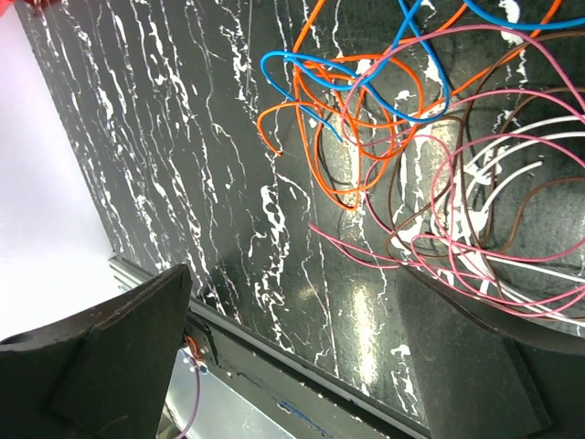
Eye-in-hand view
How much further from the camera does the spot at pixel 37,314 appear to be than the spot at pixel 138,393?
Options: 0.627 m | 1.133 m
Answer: 0.627 m
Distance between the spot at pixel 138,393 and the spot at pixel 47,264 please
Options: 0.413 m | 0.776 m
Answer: 0.776 m
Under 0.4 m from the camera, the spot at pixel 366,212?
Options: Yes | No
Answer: Yes
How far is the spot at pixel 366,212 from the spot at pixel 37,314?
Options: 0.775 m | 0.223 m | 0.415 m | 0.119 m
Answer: 0.775 m
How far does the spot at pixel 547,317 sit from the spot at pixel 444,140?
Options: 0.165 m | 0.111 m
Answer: 0.111 m
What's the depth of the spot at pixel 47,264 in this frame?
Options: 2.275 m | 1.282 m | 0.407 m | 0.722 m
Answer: 0.722 m
